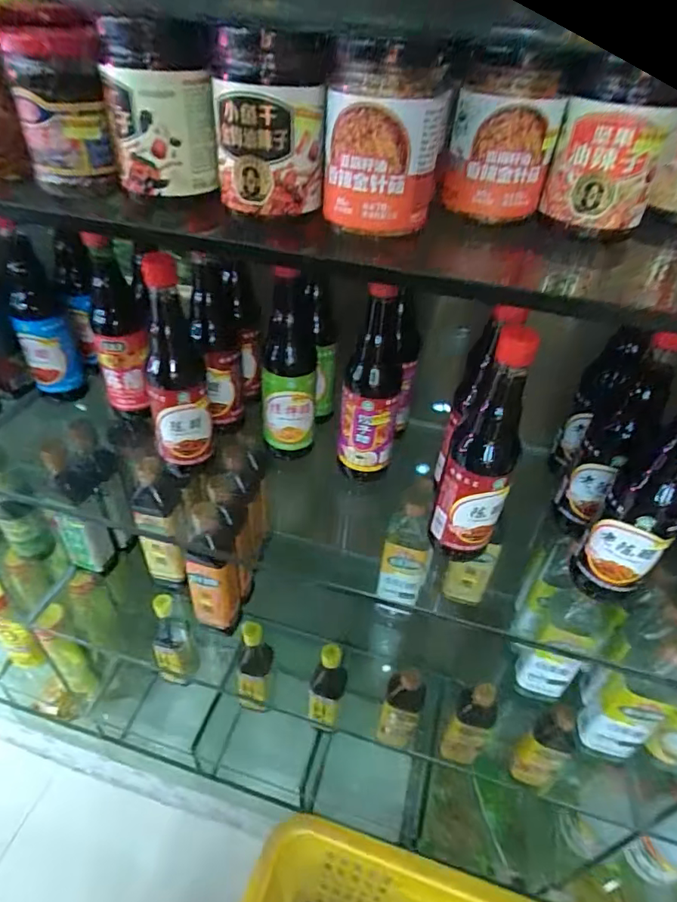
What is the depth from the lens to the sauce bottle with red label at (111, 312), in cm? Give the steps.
Opposite edges: (98, 234), (135, 414)
Physical span parallel to the image plane: about 20.8 cm
Span in pixels = sqrt((135 - 98)^2 + (414 - 234)^2) = 184 px
Focal length: about 520 px
Depth = focal length * physical span / span in pixels = 520 * 20.8 / 184 = 58.8 cm
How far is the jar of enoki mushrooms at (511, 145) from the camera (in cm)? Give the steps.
Opposite edges: (512, 94), (486, 223)
Physical span parallel to the image plane: about 9.2 cm
Span in pixels = sqrt((512 - 486)^2 + (223 - 94)^2) = 132 px
Depth = focal length * physical span / span in pixels = 520 * 9.2 / 132 = 36.2 cm
